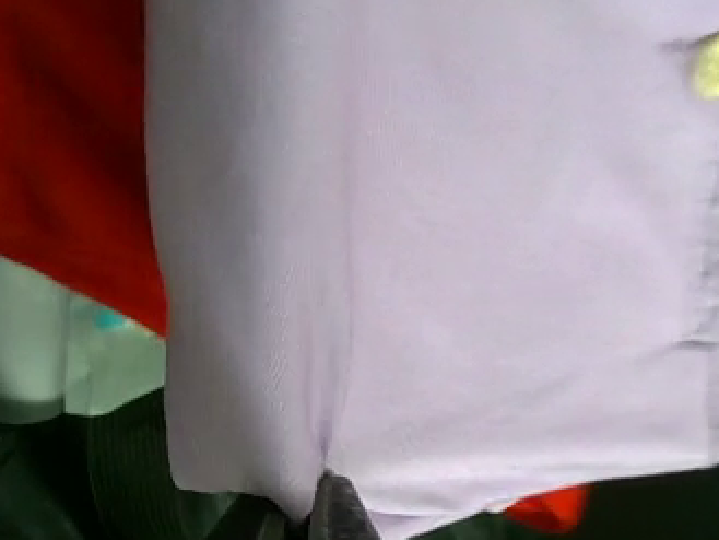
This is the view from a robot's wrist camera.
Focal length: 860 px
Question: Where would you grab the lilac fabric garment located at (508, 191), its right or left side, to pull it in toward the middle of the image? Answer in JSON.
Answer: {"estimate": "left"}

Question: If I push the lilac fabric garment located at (508, 191) from its left side, will it move away from the centre or toward the centre of the photo? Answer in JSON.
Answer: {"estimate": "away from the centre"}

